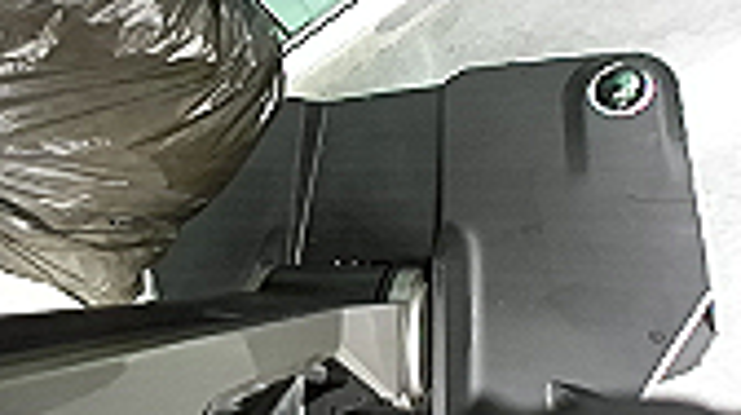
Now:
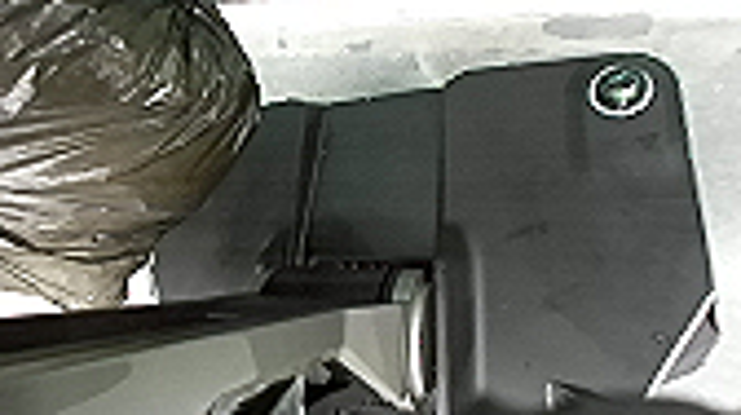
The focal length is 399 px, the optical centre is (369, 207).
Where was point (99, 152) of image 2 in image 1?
[114, 116]
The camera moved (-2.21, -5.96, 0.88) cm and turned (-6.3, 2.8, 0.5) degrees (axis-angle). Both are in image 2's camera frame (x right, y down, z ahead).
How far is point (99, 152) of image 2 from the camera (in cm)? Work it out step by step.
In image 1: (114, 116)
Lens distortion: small
Without the rotation = (114, 116) rotated by (6.3, -2.8, -0.5) degrees = (76, 67)
Shift in y = 67 - 152 = -85 px
Pixels from centre = 67 - 207 = -140 px
Depth = (focal length × move down - pixels from centre × move ahead) / shift = (399 × (-5.96) - (-140) × 0.88) / (-85) = (-2378.04 - (-123.2)) / (-85) = -2254.84 / (-85) = 26.5 cm
